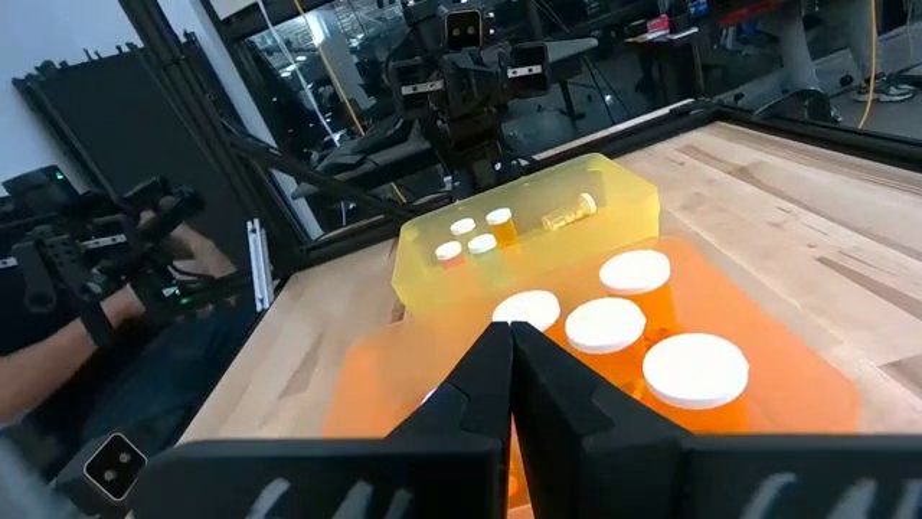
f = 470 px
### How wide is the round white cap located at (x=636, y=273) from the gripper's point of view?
Roughly 45 mm.

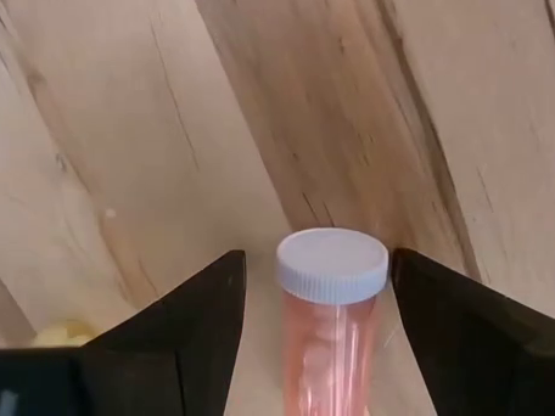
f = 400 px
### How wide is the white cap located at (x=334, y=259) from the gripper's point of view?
Roughly 27 mm.

